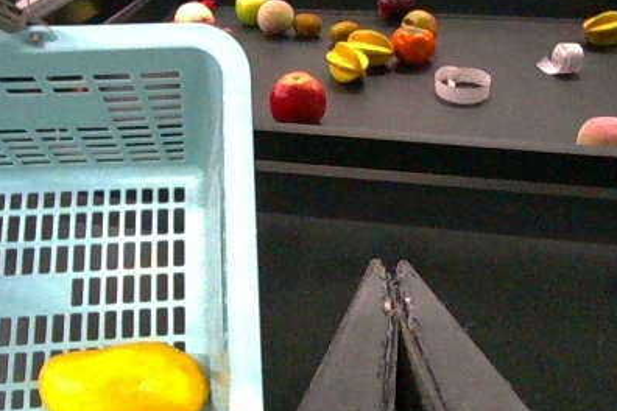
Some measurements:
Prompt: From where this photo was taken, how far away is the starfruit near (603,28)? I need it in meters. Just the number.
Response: 1.268

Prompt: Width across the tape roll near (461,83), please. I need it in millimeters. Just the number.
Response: 99

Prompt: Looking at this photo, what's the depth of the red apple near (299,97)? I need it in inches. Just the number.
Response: 39.5

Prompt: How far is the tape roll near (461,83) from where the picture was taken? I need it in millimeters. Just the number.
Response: 1128

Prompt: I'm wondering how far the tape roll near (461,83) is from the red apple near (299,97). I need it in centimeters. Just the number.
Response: 31.7

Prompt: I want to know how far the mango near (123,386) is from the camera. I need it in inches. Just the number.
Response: 17.3

